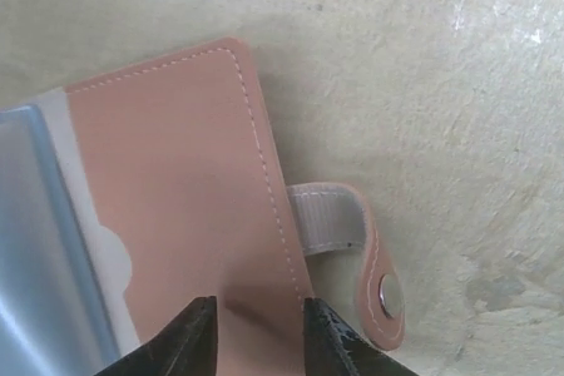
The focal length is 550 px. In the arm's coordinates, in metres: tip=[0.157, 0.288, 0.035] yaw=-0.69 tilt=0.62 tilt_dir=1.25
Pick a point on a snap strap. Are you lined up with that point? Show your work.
Snap strap: at (366, 270)
Going straight down, the gripper lands at: (265, 306)
Offset right in the image ≈ 0.028 m
Offset up in the image ≈ 0.014 m
Image right, in the arm's axes = (cos(yaw), sin(yaw)) = (cos(-0.69), sin(-0.69)) = (0.771, -0.637)
Image up, in the arm's axes = (-sin(yaw), cos(yaw)) = (0.637, 0.771)
Move = offset right * image right + offset up * image up = 0.028 * (0.771, -0.637) + 0.014 * (0.637, 0.771) = (0.031, -0.007) m
Goal = tip + move = (0.157, 0.288) + (0.031, -0.007) = (0.188, 0.281) m
Length of the move = sqrt(0.031^2 + (-0.007)^2) = 0.032 m
Lined up (within 0.02 m)? 0.032 >= 0.02, so no
